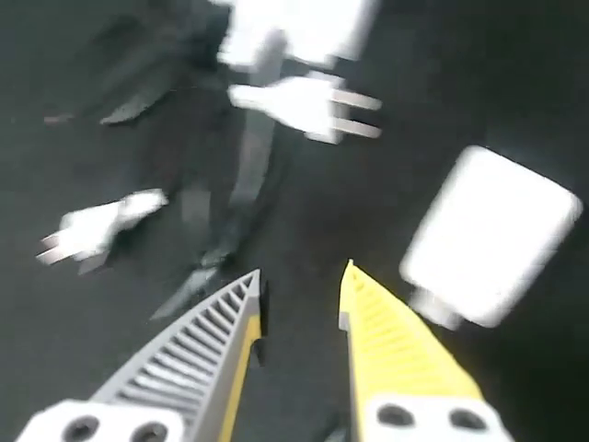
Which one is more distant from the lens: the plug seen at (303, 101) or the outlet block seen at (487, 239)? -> the plug
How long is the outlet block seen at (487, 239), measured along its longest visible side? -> 6.3 centimetres
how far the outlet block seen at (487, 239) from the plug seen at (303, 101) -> 9.3 centimetres
